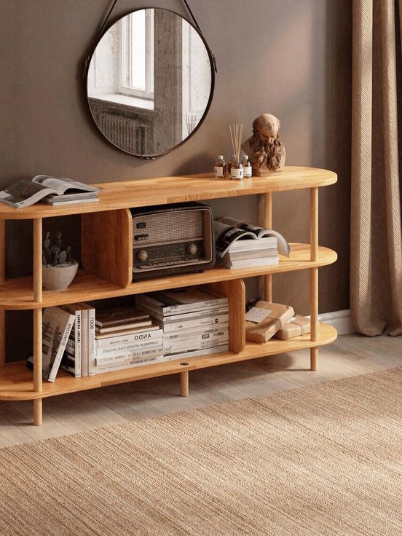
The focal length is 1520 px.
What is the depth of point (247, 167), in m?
5.841
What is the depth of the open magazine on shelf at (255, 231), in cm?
586.3
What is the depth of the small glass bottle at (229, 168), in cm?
588.8
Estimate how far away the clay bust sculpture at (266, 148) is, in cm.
590.9
